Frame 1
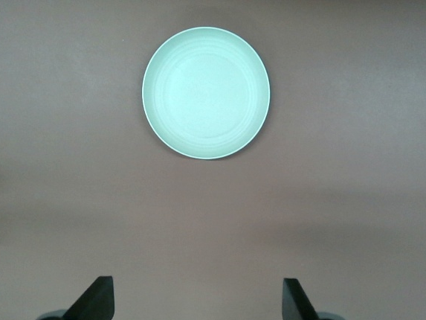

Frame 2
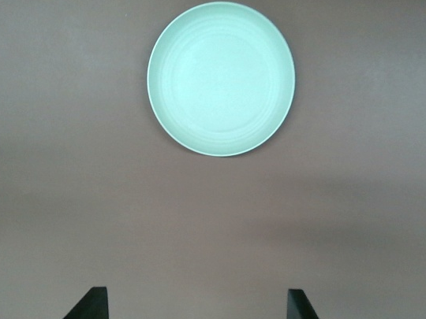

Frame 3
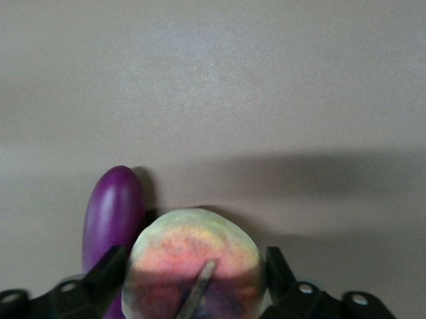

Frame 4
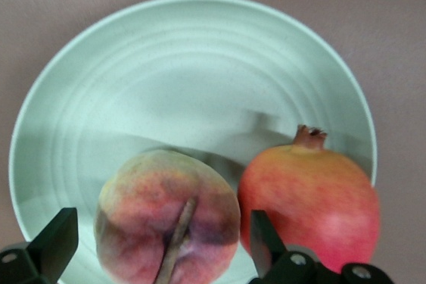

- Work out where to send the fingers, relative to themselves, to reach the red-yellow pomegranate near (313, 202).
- Right: 0.074 m; up: 0.016 m; back: 0.018 m
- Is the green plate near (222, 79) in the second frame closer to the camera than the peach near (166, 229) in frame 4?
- Nope
